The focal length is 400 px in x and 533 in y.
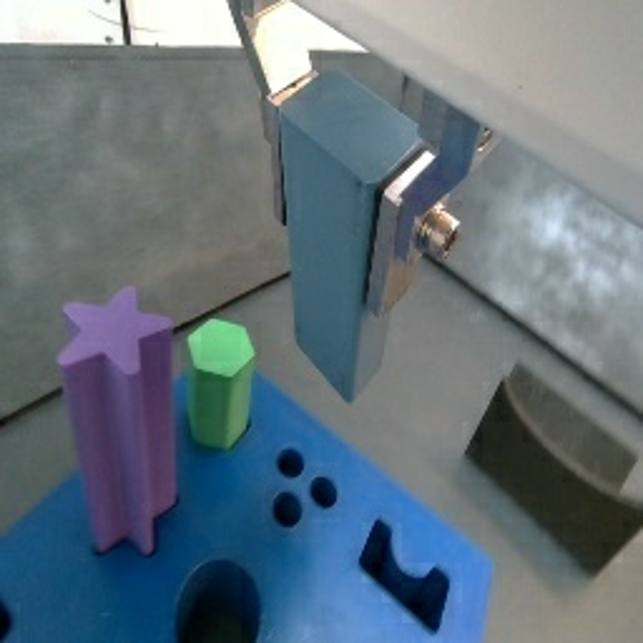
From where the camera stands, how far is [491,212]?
57.1 centimetres

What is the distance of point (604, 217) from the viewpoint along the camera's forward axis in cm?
51.7

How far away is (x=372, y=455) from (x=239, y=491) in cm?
14.3

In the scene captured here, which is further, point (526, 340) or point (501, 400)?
point (526, 340)

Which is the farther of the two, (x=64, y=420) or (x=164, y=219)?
(x=164, y=219)

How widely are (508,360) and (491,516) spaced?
0.627 ft

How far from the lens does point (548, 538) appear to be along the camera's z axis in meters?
0.330

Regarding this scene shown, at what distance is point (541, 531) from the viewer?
0.333 meters

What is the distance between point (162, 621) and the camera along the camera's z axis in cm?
19.0

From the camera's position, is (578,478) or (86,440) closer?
(86,440)

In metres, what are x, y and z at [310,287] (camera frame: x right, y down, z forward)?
(-0.001, -0.011, 0.161)

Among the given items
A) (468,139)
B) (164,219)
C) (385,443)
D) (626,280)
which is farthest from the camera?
(626,280)

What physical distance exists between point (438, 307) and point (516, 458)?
8.31 inches

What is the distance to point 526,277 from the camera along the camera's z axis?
532mm

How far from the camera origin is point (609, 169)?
0.200 feet

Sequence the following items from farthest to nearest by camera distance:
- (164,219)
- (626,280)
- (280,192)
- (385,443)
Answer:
(626,280) → (164,219) → (385,443) → (280,192)

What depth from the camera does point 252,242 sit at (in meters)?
0.449

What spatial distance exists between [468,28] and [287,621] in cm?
20.8

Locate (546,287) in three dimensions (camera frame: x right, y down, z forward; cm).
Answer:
(31.0, -3.7, 52.0)

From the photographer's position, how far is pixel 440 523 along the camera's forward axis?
0.256 metres

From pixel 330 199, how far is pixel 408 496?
0.632 ft

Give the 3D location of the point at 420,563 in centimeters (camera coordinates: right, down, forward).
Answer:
(6.5, 10.9, 23.6)

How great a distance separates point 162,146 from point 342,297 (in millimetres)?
313
